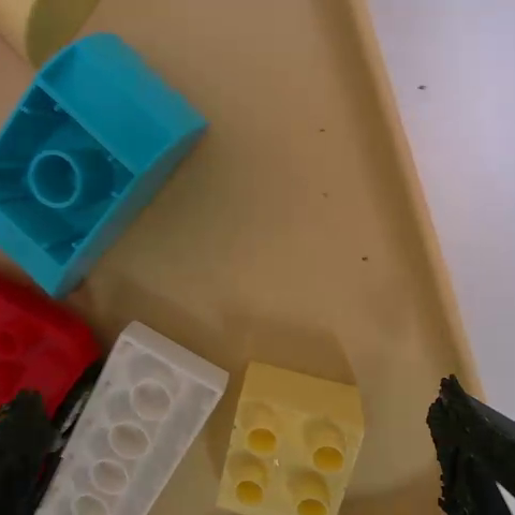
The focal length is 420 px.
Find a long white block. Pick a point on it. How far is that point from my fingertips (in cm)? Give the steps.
Where the fingertips would meet: at (233, 413), depth ≈ 9.5 cm
Long white block: at (137, 412), depth ≈ 11.8 cm
Ahead = object depth - fingertip depth = 11.8 - 9.5 = 2.3 cm
Right of the fingertips ≈ -2.7 cm
Down from the fingertips ≈ 0.8 cm
Straight-line distance = √(ahead² + right² + down²) = √(2.3² + (-2.7)² + 0.8²) = 3.6 cm
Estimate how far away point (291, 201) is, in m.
0.111
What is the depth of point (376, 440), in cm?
12.4
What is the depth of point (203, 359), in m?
0.122
